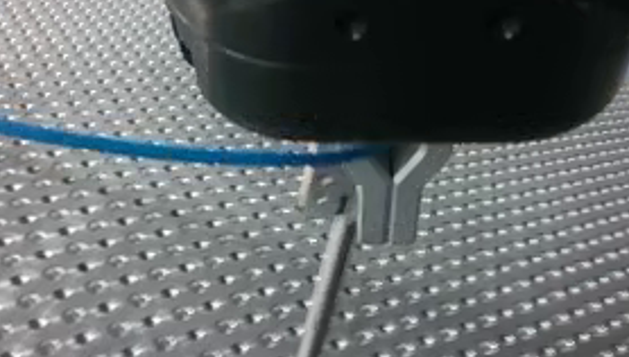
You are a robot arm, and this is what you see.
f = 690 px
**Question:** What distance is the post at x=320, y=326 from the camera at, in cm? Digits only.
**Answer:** 23.7

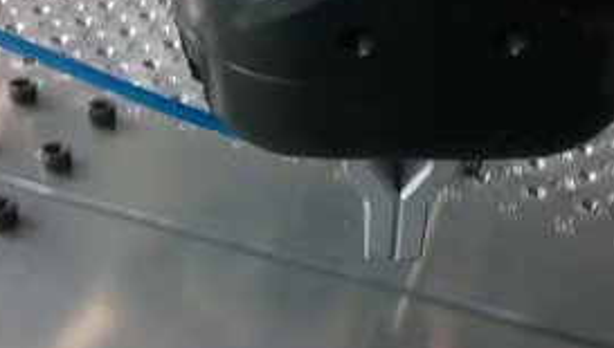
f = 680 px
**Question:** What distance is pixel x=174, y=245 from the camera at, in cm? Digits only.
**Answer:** 20.2

